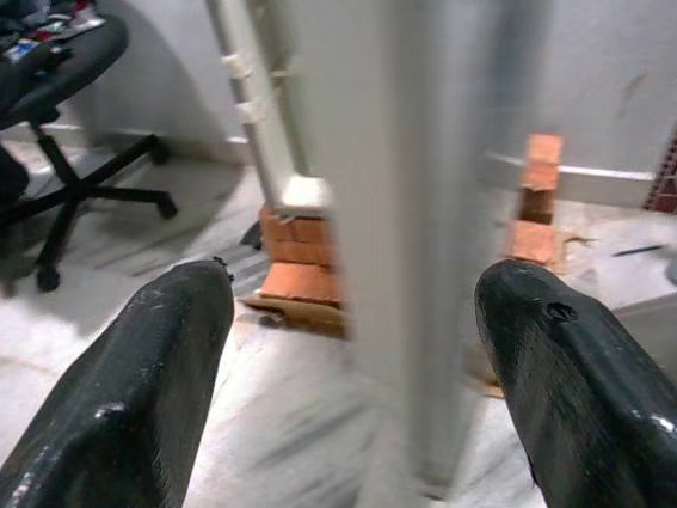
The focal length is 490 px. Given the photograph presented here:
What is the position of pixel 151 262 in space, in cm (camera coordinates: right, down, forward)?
(-48.5, 2.1, 123.4)

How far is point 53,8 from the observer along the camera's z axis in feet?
3.45

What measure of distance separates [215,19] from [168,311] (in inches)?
28.25

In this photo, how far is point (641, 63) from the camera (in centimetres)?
92.4

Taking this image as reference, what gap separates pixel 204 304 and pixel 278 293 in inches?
36.52

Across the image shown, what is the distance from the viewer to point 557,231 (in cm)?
109.0

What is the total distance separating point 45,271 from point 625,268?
4.372 ft

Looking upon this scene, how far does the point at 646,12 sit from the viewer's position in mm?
876

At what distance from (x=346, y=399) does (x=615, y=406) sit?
871mm

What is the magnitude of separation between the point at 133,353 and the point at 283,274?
3.216 ft

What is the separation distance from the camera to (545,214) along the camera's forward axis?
970mm

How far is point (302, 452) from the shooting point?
0.84 meters

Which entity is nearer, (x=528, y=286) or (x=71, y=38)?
(x=528, y=286)

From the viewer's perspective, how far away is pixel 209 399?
8.6 cm

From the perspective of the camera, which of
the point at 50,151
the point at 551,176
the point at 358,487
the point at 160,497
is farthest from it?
the point at 50,151

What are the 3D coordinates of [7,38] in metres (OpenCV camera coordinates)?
(-0.667, -0.434, 0.950)

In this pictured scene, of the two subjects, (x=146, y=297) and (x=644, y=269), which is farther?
(x=644, y=269)

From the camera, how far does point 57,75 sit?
39.26 inches

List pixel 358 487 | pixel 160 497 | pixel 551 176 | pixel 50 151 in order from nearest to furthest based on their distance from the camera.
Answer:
1. pixel 160 497
2. pixel 358 487
3. pixel 551 176
4. pixel 50 151

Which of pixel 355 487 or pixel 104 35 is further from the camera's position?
pixel 104 35

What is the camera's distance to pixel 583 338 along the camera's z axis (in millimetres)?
67

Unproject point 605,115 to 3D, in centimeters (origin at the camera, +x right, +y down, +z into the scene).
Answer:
(55.2, -28.7, 100.2)
